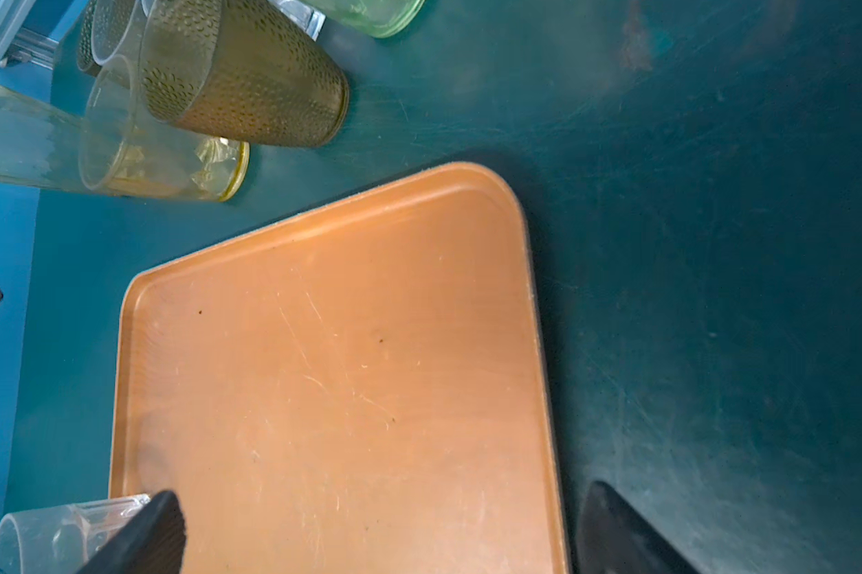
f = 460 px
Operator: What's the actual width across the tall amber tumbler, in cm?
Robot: approx. 7.0 cm
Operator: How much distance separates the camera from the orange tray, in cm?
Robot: approx. 25.4 cm
